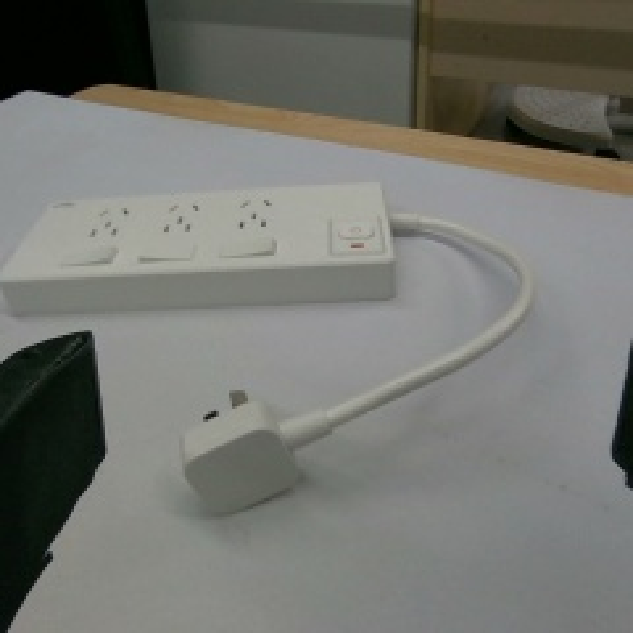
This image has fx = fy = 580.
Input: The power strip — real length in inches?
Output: 8.4 inches
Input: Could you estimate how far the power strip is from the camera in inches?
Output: 12.1 inches
